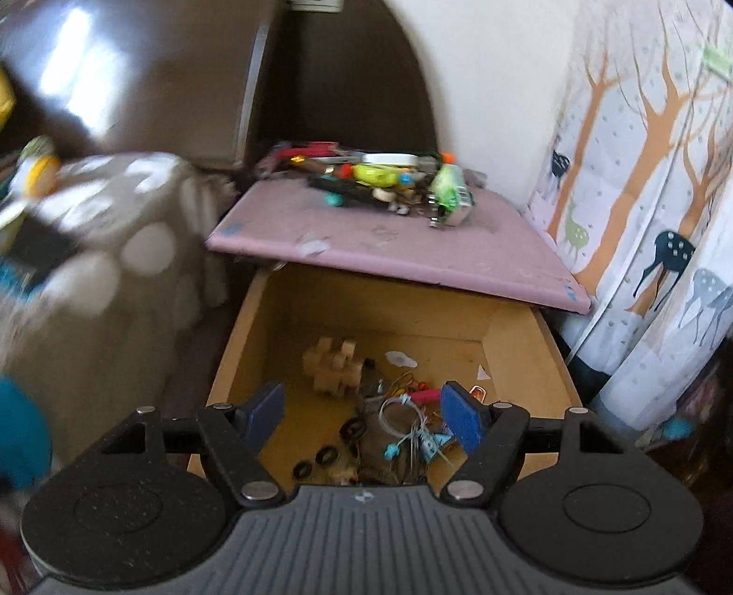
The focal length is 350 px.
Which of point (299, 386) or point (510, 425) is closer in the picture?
point (510, 425)

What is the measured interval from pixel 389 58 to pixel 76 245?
1.887 ft

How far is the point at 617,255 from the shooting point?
375 mm

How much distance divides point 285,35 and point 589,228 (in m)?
0.60

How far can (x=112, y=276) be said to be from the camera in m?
0.27

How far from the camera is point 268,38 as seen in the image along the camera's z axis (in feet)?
1.32

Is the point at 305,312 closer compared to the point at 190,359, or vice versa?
the point at 190,359

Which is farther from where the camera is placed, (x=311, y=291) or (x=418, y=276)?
(x=311, y=291)

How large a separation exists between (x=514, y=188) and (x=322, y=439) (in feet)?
2.14

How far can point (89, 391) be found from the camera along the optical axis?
0.701 feet

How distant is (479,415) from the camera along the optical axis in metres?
0.10

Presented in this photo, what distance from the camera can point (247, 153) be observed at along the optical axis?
47.2cm

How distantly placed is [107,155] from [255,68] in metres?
0.29

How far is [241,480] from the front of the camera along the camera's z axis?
2.39 inches

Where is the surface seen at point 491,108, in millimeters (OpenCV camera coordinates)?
(255, -387, 607)

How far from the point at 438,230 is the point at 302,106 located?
37.4 centimetres

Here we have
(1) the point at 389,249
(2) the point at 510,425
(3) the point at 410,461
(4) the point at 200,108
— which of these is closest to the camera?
(2) the point at 510,425

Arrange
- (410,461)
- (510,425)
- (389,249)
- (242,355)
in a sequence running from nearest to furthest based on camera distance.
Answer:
1. (510,425)
2. (242,355)
3. (410,461)
4. (389,249)

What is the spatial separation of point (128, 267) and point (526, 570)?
1.203 feet

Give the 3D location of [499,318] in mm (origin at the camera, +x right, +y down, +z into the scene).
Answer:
(209, 33, 525)

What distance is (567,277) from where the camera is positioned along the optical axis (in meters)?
0.43

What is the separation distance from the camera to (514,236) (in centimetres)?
50.8

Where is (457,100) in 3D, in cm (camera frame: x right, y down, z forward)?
(18.3, -39.5, 60.4)
